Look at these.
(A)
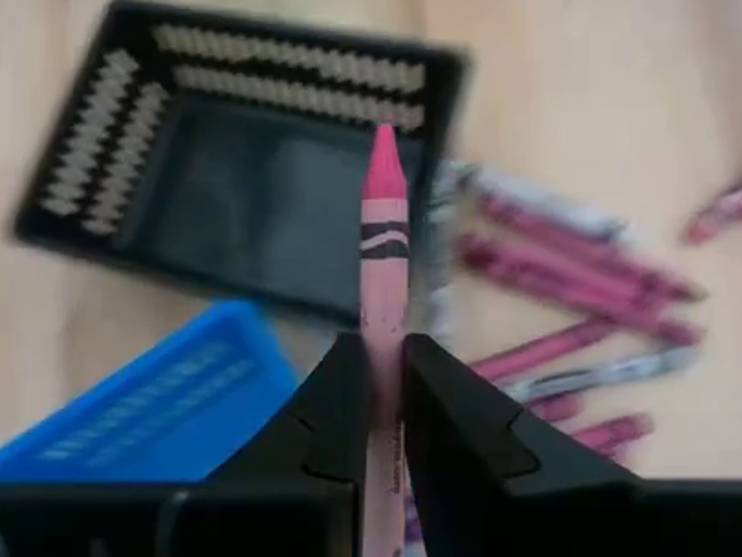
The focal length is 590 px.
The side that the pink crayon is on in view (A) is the right.
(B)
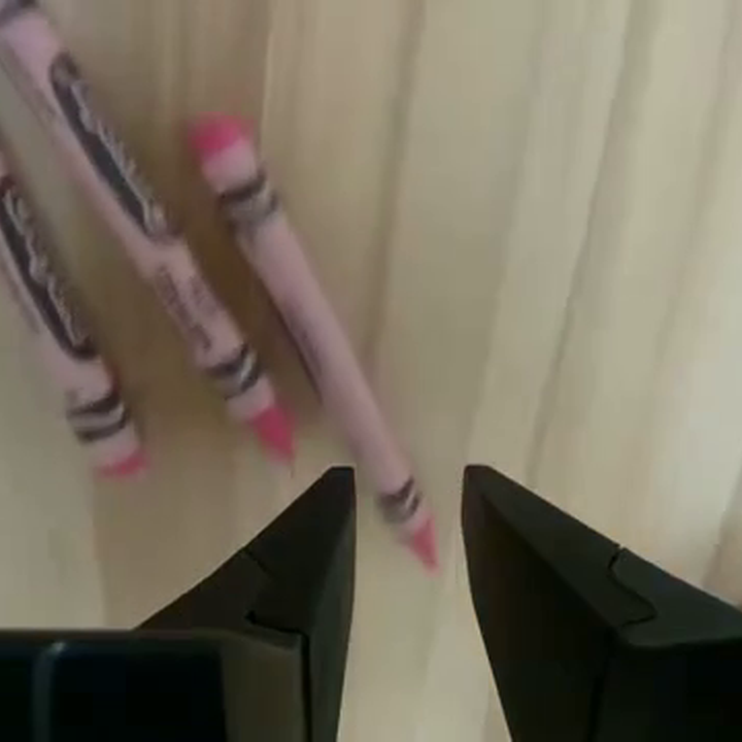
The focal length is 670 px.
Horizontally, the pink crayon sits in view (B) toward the left.
